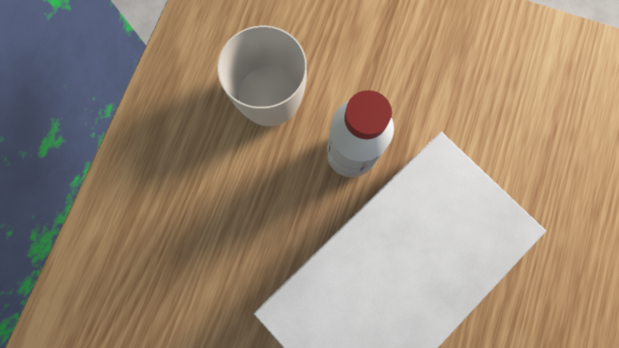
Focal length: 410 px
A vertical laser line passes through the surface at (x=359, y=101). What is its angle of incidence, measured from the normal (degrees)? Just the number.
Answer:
0
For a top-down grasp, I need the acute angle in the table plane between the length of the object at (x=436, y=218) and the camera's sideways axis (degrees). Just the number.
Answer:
44
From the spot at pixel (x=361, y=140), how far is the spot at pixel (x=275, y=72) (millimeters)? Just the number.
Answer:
142
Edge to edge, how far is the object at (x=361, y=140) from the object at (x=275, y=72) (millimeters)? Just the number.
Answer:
35
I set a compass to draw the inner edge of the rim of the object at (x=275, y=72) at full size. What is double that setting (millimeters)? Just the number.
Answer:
67
